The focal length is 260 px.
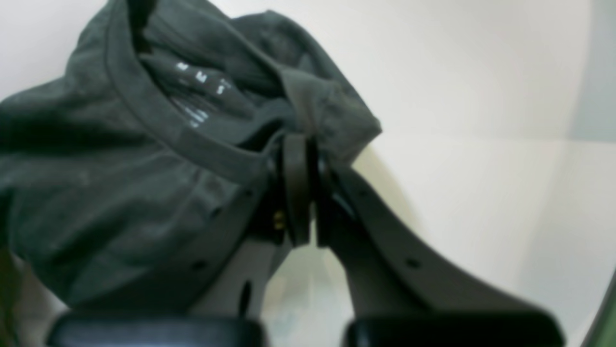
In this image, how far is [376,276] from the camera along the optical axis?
6.4cm

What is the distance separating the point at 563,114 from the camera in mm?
211

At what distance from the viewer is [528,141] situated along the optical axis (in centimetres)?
21.0

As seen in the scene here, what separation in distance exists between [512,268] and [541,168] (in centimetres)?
8.3

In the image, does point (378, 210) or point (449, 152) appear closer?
point (378, 210)

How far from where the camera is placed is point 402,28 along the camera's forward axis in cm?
21.1

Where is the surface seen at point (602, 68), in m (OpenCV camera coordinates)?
(0.243, -0.088, 0.214)

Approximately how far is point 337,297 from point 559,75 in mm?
253

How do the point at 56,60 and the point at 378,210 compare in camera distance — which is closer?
the point at 378,210

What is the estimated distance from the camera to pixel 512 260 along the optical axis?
207mm

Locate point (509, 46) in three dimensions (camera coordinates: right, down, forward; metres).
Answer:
(0.162, -0.103, 0.212)

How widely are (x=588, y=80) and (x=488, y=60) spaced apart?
0.086m

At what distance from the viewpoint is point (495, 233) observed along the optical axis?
20.7cm

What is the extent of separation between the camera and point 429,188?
0.208 meters

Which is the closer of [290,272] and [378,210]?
[378,210]

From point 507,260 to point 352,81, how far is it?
0.187 metres

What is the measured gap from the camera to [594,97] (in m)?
0.212

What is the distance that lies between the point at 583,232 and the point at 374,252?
0.827 ft

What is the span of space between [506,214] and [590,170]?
0.080 m

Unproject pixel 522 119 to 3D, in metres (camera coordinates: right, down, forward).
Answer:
(0.172, -0.044, 0.211)

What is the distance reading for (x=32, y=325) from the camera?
7.18 inches
